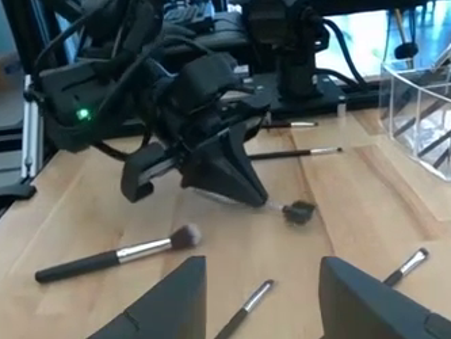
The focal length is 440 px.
The black handle near (100, 261) is located 28.1 cm from the end effector's fingertips.
Lining my fingers up with the brush near (184, 239) takes a sideways move of 4.5 cm to the left.
In gripper coordinates, the vertical delta from the gripper's pointing axis to the silver ferrule near (263, 288) is 11.5 cm down.
